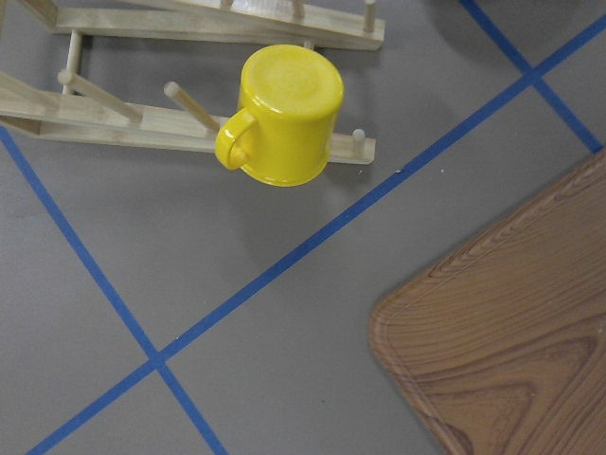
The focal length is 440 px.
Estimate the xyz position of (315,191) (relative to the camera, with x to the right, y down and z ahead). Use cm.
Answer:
(1.1, -3.3, 37.6)

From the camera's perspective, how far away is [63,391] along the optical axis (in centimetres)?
38.5

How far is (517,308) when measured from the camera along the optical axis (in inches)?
13.53

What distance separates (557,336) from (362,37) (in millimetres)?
283

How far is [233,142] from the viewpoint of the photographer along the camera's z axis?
27.7cm

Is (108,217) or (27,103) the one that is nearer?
(27,103)

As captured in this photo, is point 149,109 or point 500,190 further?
point 500,190

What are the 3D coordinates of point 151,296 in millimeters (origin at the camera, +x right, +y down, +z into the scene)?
(-132, 58, 383)

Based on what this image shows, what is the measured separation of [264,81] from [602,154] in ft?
0.89

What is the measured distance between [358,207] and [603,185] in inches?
7.49

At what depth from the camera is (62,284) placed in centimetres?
39.2

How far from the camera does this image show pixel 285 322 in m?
0.37

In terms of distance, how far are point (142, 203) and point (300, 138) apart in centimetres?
18.2

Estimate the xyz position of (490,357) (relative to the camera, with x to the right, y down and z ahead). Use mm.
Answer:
(147, 101, 345)

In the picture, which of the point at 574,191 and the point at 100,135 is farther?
the point at 100,135

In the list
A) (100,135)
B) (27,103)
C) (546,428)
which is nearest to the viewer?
(27,103)

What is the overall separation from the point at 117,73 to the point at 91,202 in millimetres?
119

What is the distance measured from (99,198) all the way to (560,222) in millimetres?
387

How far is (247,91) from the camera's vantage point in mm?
268

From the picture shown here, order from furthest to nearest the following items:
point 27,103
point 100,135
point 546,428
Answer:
point 100,135 > point 546,428 > point 27,103

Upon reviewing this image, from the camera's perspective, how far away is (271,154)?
29.3 centimetres

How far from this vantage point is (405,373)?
35.0 cm

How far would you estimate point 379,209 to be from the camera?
36.9cm
